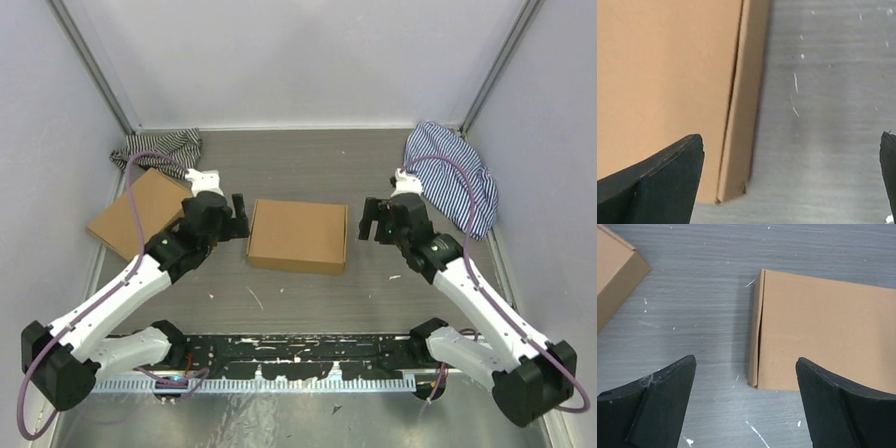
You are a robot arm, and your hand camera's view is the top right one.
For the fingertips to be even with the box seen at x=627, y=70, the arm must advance 11.0 centimeters.
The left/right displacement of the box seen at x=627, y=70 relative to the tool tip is 13.2 centimeters to the left.
